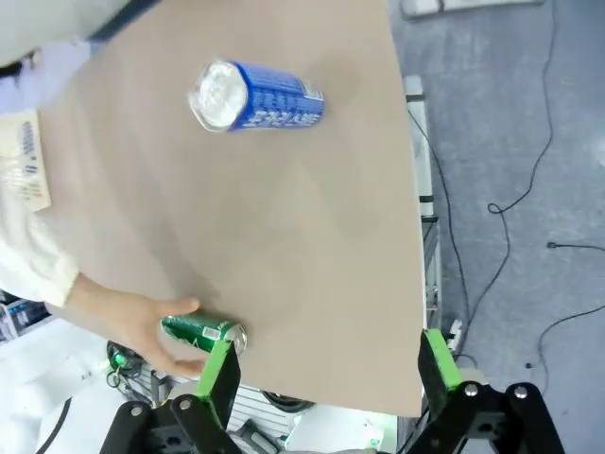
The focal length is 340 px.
Is distance camera to the spot at pixel column 230, row 40 smaller than 75 centimetres? Return a boolean.
=> True
Is the spot at pixel column 504, row 270 less than 180 centimetres away from where the picture was taken? Return a boolean.
=> True
Can you tell if the spot at pixel column 170, row 100 is more than 20 centimetres away from the camera? Return a boolean.
=> True
What's the camera's distance to the spot at pixel column 308, row 261?
=> About 39.0 centimetres.
Please report the distance between the lens and the spot at pixel column 492, row 381.
=> About 119.1 centimetres.
Find the depth of the spot at pixel column 442, row 171.
=> About 110.5 centimetres.
How far is it from the spot at pixel column 535, row 316 over to the spot at pixel column 170, row 100?
=> About 134.1 centimetres.
What's the depth of the spot at pixel column 535, row 316 in this frame?
=> About 105.1 centimetres.
